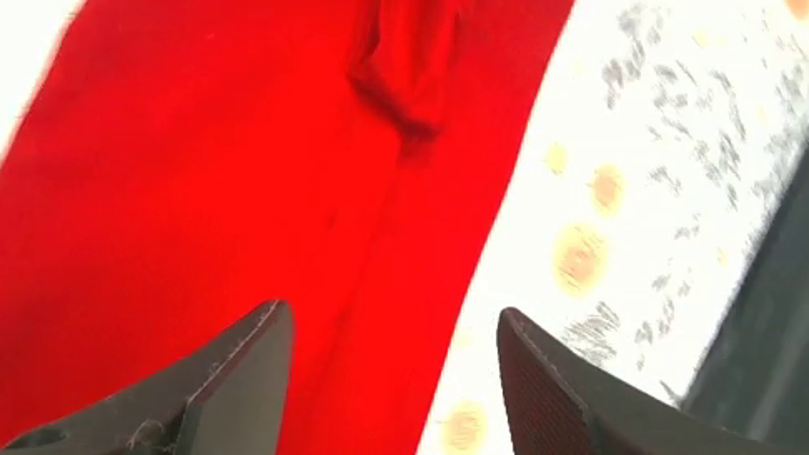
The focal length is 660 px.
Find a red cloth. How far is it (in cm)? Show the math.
Position in the image: (280, 109)
Opposite edges: (43, 85), (480, 246)
Span in pixels = √((480 - 43)² + (246 - 85)²) = 466 px
Physical span ≈ 19.1 cm
Depth = focal length · physical span / span in pixels = 660 · 19.1 / 466 = 27.1 cm
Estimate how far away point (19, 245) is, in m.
0.224
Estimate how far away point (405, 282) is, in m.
0.289
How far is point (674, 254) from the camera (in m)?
0.369
